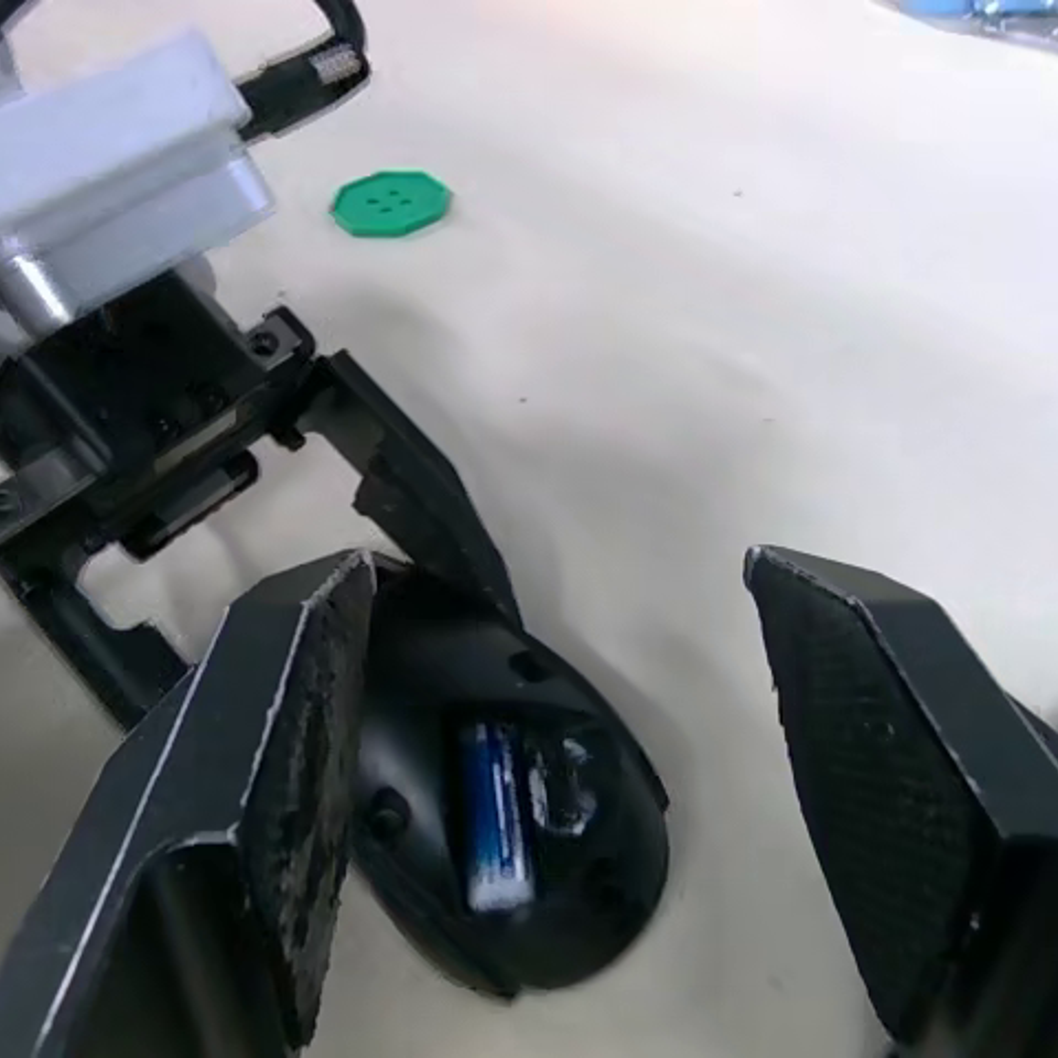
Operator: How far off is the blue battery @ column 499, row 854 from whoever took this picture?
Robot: About 0.157 m.
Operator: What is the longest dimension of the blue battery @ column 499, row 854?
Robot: About 0.034 m.
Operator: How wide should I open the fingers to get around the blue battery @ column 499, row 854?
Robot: About 0.011 m.
